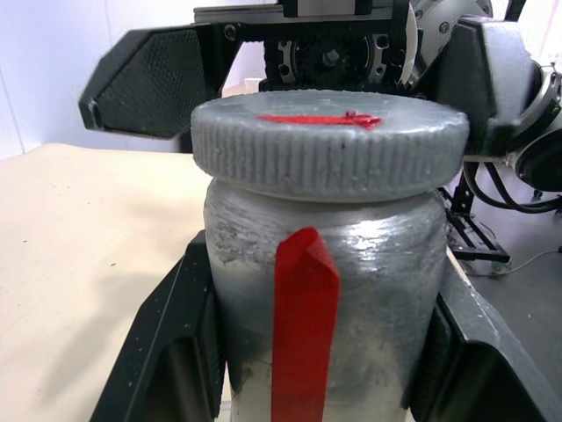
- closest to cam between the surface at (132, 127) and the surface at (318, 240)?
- The surface at (318, 240).
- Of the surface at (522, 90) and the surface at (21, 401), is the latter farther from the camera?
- Yes.
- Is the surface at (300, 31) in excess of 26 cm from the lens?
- No.
